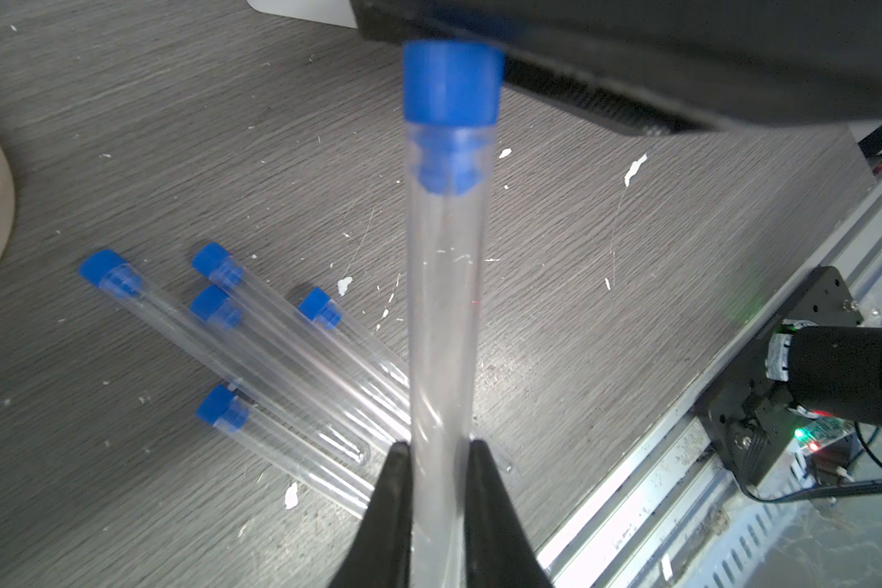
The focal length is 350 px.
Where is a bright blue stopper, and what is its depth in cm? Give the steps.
Location: (218, 405)
Endpoints: (206, 397), (241, 426)
Span in pixels = sqrt((241 - 206)^2 + (426 - 397)^2) = 45 px
True span ≈ 2.2 cm
Depth = focal length * true span / span in pixels = 350 * 2.2 / 45 = 17.1 cm
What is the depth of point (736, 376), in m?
0.27
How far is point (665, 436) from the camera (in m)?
0.25
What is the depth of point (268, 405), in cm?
18.1
